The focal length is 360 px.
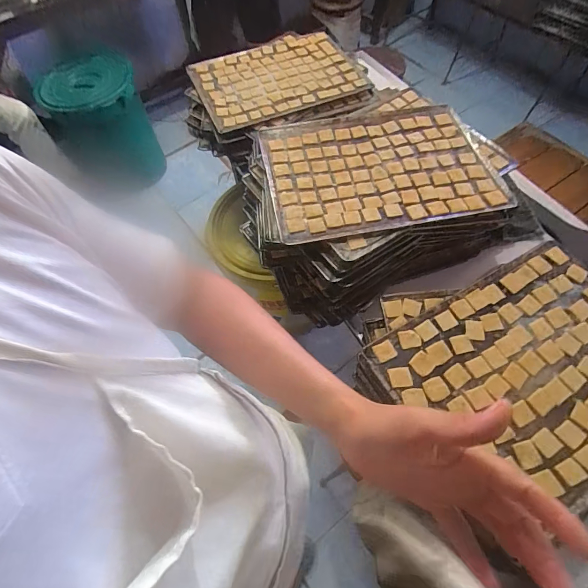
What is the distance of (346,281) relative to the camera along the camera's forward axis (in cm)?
65.1

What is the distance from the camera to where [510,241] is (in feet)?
2.76

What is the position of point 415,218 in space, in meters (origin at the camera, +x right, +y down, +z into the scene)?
(0.225, -0.140, 0.671)

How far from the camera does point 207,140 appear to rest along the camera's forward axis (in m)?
1.03

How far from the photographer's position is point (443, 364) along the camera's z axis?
57.8 cm

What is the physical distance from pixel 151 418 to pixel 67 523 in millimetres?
68

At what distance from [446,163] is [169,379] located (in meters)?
0.71

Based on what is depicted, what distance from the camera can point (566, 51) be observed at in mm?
2057

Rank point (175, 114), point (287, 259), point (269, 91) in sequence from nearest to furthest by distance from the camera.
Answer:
point (287, 259) < point (269, 91) < point (175, 114)

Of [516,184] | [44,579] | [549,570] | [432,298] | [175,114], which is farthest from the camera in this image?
[175,114]

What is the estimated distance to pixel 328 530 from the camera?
125.3 cm

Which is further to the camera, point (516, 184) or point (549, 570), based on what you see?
point (516, 184)

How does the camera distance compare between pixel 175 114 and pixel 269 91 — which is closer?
pixel 269 91

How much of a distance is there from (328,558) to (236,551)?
1.16 meters

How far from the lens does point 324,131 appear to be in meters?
0.81

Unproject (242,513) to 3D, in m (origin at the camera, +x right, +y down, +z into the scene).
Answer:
(-0.044, 0.186, 0.307)

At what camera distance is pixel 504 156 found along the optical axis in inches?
30.27

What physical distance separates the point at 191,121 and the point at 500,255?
2.988ft

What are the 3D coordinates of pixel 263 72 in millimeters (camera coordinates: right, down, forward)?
(-89, -640, 1048)

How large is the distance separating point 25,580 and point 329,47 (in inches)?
49.75

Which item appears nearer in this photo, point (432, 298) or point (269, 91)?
point (432, 298)

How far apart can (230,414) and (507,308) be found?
0.52 meters

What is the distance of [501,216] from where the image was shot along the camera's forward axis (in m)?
0.69
